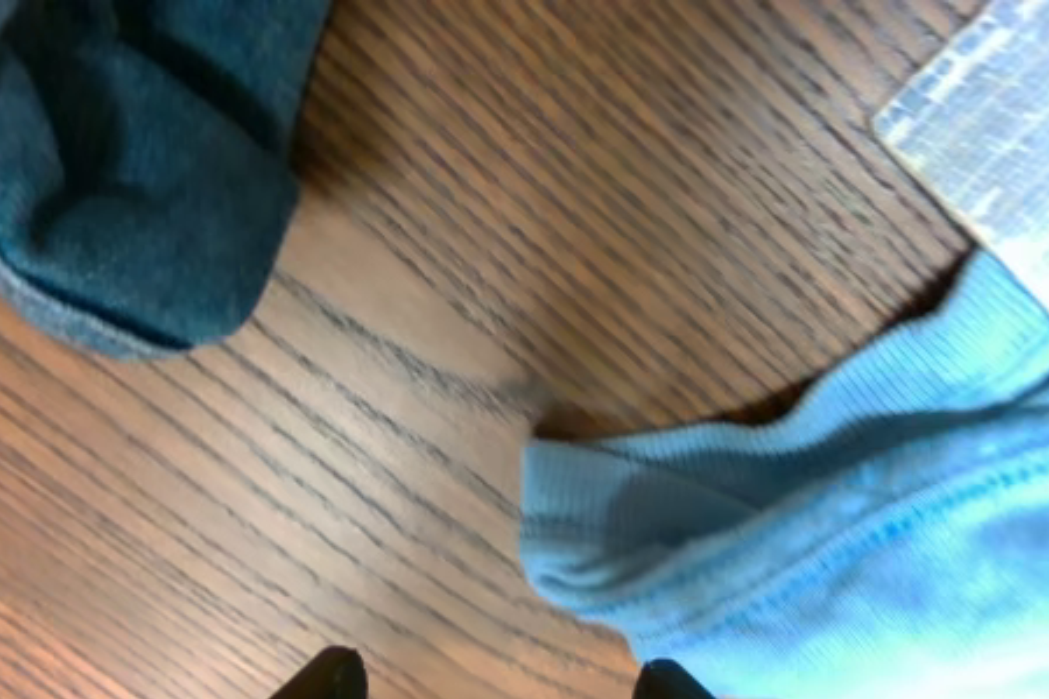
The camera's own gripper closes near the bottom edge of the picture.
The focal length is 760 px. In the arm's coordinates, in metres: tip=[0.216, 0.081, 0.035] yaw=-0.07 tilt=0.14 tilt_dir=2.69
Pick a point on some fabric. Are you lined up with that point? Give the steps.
Fabric: pixel (59, 131)
Going straight down, the gripper lands at: (528, 523)
Error right in the image ≈ -0.046 m
Error up in the image ≈ 0.065 m
Image right, in the arm's axes = (cos(yaw), sin(yaw)) = (cos(-0.07), sin(-0.07)) = (0.998, -0.070)
Image up, in the arm's axes = (-sin(yaw), cos(yaw)) = (0.070, 0.998)
Move = error right × image right + error up × image up = -0.046 × (0.998, -0.070) + 0.065 × (0.070, 0.998) = (-0.041, 0.068) m
Target = tip + move = (0.216, 0.081) + (-0.041, 0.068) = (0.175, 0.149) m
Distance to move = √((-0.041)² + 0.068²) = 0.079 m
Lined up (within 0.02 m)? 0.079 ≥ 0.02, so no
